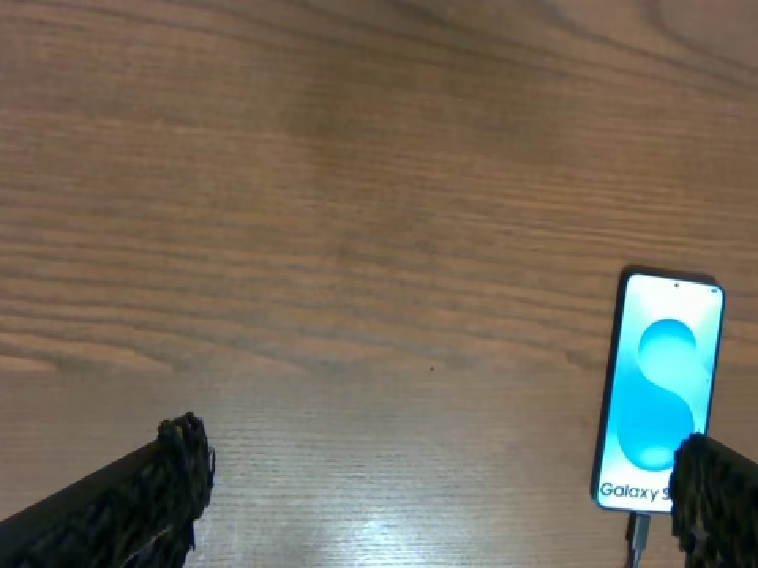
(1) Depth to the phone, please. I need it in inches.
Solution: 13.5 inches.
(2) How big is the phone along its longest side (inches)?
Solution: 6.3 inches.
